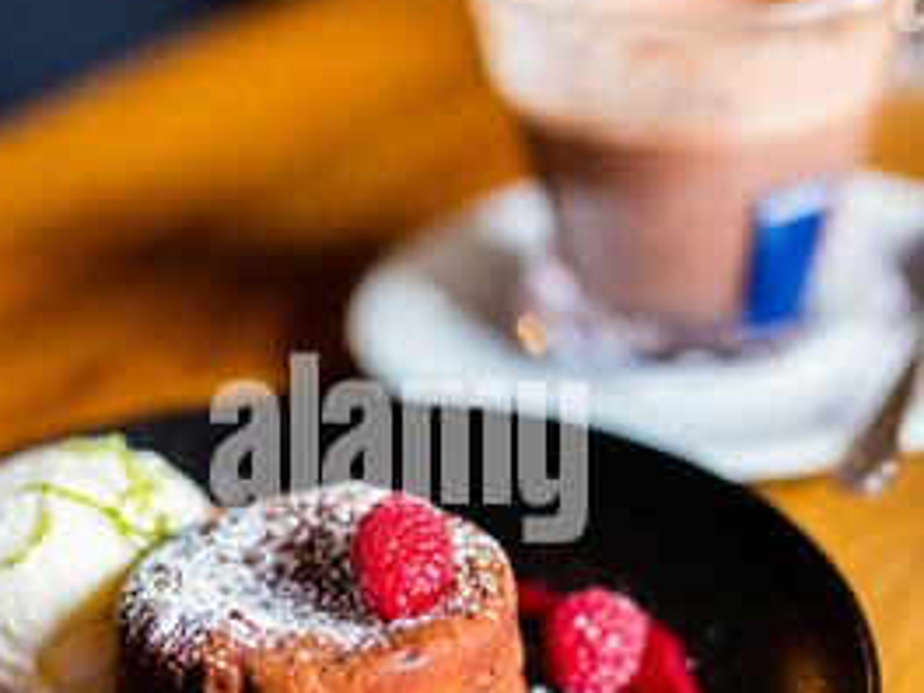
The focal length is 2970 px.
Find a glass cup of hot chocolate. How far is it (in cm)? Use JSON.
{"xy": [687, 96], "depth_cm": 60.8}
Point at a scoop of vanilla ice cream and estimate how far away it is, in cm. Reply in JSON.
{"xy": [54, 565], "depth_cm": 51.0}
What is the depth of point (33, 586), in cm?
50.9
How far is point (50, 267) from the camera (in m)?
0.705
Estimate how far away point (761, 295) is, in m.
0.633
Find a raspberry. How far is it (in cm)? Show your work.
Pixel: (400, 558)
Edges: (390, 621), (404, 495)
Apparent size = sqrt((404 - 390)^2 + (621 - 495)^2) = 127 px
Actual size ≈ 2.0 cm
Depth = focal length * actual size / apparent size = 2970 * 2.0 / 127 = 46.8 cm
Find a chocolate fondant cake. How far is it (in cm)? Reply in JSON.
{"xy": [316, 687], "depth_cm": 46.2}
